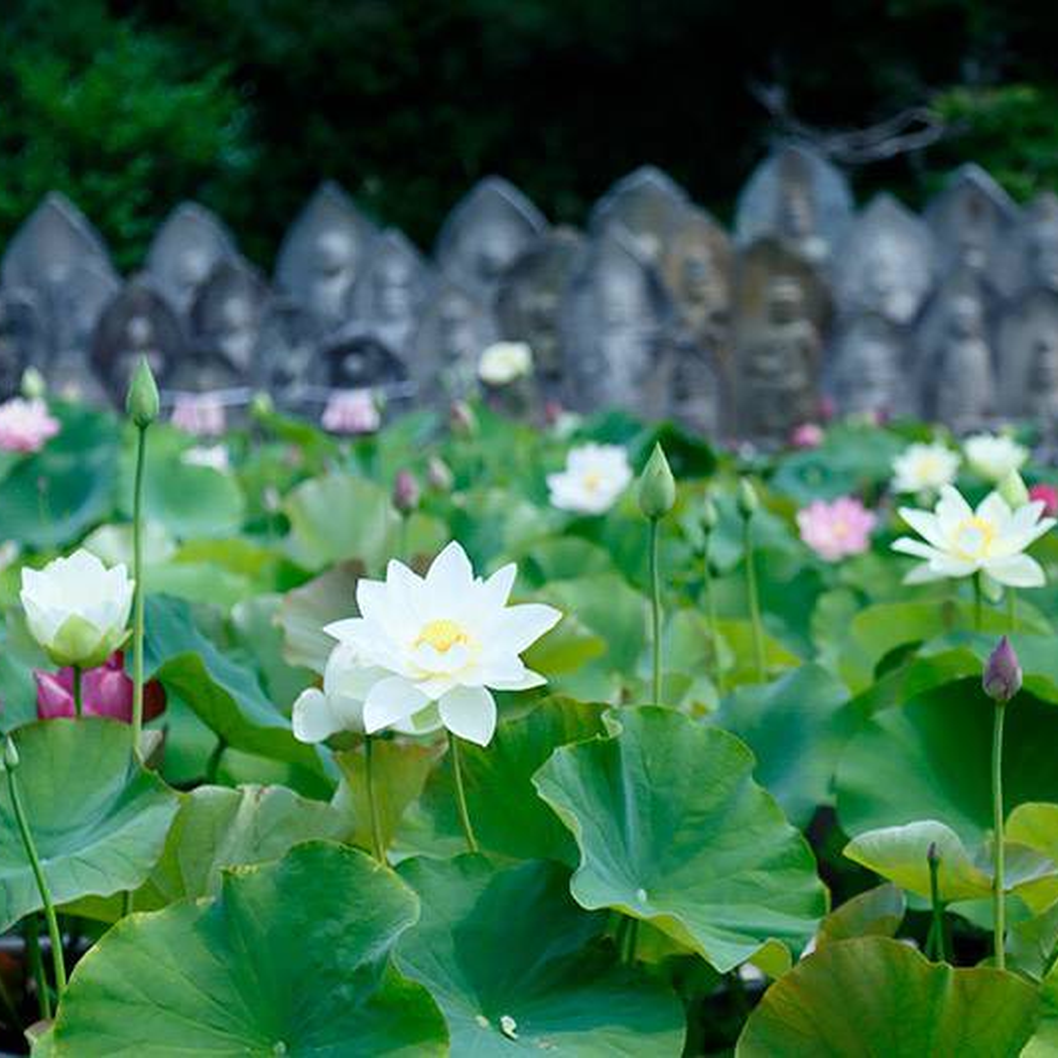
### The white lotus flower located at (x=441, y=646) and the green stem located at (x=141, y=602): distance in meters?
0.45 m

### Need depth of the white lotus flower located at (x=441, y=646) from the camera. (in meters)
2.57 m

### Depth reading at the green stem located at (x=141, y=602) in meters?
2.87 m

### I'm wondering how far the spot at pixel (x=804, y=763) is from the spot at pixel (x=455, y=908). (in meters)
0.64 m

